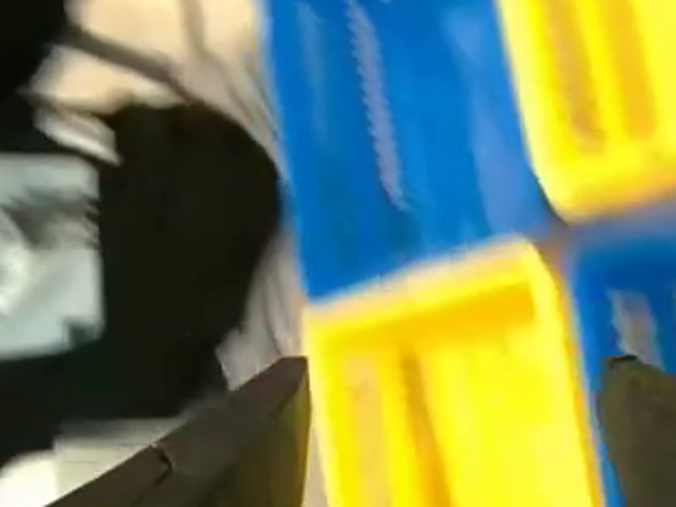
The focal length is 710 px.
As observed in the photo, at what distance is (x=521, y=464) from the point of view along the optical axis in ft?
0.846

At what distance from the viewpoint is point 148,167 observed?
72.8 centimetres

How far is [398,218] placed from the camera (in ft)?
0.989

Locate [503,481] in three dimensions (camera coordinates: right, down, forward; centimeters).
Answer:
(6.3, 8.7, 26.4)

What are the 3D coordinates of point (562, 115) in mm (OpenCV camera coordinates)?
(62, -38, 191)

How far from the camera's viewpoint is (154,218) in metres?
0.724

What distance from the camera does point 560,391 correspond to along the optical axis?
0.182 m

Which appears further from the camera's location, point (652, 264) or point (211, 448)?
point (652, 264)

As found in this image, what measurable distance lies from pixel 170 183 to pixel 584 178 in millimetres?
608

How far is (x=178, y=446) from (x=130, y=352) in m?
0.645

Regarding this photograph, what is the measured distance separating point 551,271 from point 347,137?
0.136 m

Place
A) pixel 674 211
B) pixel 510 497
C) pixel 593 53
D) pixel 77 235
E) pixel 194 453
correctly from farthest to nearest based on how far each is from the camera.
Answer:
pixel 77 235
pixel 510 497
pixel 593 53
pixel 674 211
pixel 194 453

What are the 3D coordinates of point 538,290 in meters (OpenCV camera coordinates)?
(0.054, 0.010, 0.189)

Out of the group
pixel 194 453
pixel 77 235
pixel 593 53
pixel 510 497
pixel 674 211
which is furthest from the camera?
pixel 77 235

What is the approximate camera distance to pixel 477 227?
27.8cm

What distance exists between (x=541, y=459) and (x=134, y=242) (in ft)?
1.768

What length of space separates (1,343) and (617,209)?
581 mm

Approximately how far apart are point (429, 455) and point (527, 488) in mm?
42

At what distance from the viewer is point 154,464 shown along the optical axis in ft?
0.230

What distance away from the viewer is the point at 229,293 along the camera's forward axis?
2.463ft

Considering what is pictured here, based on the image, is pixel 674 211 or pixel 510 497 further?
pixel 510 497

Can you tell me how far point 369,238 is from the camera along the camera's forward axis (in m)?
0.292

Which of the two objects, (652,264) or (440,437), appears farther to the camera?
(440,437)
